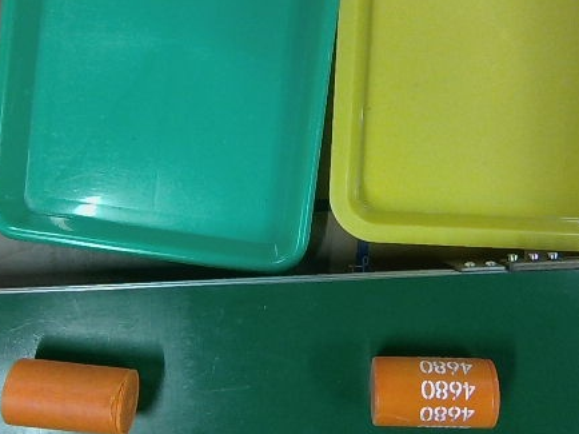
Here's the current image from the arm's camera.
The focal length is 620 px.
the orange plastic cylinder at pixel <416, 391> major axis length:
0.085m
